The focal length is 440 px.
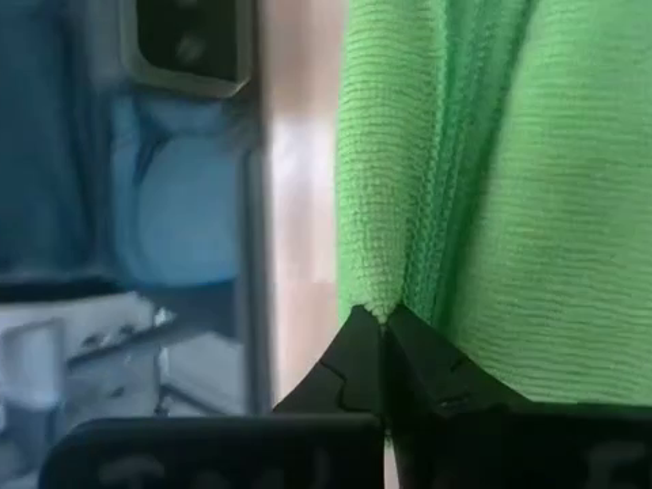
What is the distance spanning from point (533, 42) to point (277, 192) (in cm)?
10.2

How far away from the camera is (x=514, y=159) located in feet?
0.347

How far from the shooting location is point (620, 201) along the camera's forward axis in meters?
0.096

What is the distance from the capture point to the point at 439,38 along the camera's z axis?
0.106 meters

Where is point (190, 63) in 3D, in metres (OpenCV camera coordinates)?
(-0.045, -0.060, 0.145)

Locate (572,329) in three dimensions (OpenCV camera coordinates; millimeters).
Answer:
(57, 20, 100)

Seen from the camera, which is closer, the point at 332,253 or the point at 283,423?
the point at 283,423

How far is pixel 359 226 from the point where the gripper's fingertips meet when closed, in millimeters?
24

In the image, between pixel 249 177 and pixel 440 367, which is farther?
pixel 249 177

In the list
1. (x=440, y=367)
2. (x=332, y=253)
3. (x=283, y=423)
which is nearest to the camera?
(x=283, y=423)

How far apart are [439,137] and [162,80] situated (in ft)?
0.291

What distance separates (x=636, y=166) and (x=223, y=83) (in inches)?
4.95

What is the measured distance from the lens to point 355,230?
10.5 centimetres

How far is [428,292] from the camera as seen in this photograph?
110 mm

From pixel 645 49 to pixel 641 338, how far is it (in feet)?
0.203

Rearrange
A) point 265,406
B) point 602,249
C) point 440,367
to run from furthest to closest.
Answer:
point 265,406, point 602,249, point 440,367

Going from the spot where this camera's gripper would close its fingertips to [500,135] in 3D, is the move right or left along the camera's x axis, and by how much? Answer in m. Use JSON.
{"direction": "right", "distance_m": 0.031}

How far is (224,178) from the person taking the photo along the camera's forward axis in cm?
19.0

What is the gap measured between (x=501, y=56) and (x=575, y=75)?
0.018 metres

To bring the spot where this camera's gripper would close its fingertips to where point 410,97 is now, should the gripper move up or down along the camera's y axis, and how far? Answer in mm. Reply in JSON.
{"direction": "up", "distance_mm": 54}

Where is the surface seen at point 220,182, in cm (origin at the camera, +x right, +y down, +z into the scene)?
(-4.6, -2.7, 19.2)

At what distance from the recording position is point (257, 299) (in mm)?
189

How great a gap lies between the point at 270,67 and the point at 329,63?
1.12 inches

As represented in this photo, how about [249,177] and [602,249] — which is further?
[249,177]

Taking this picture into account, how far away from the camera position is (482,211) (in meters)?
0.110

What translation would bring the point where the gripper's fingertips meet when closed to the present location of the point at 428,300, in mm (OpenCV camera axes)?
(14, -5, 1)

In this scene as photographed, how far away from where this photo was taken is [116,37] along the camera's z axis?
0.133 metres
